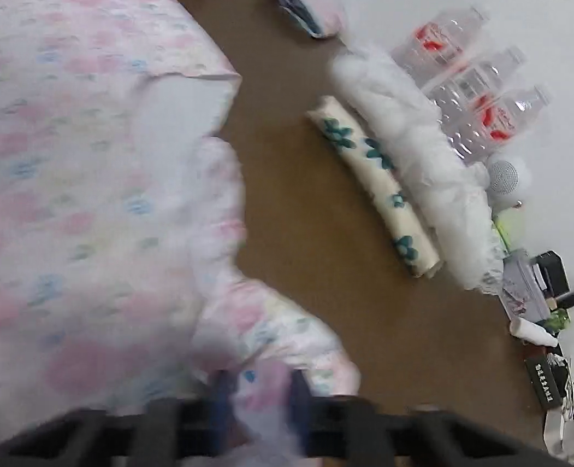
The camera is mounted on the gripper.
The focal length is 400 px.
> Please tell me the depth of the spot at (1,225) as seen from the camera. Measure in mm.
152 millimeters
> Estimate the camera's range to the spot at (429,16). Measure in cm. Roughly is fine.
55 centimeters
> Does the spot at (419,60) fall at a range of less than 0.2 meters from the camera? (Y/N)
N
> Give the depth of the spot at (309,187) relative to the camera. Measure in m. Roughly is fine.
0.36 meters
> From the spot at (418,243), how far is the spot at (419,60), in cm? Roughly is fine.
34 centimeters
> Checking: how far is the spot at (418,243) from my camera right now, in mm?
333 millimeters
